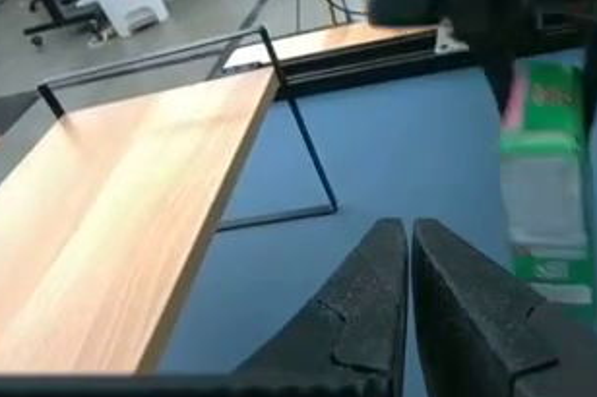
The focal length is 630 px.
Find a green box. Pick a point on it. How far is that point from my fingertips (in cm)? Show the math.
Where the fingertips would meet: at (408, 245), depth ≈ 11.0 cm
Green box: at (545, 157), depth ≈ 29.5 cm
Ahead = object depth - fingertip depth = 29.5 - 11.0 = 18.5 cm
Right of the fingertips ≈ 8.2 cm
Down from the fingertips ≈ -0.9 cm
Distance = √(ahead² + right² + down²) = √(18.5² + 8.2² + (-0.9)²) = 20.3 cm
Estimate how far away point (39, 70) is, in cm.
374.5
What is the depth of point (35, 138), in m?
2.923
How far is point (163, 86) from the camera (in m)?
3.015
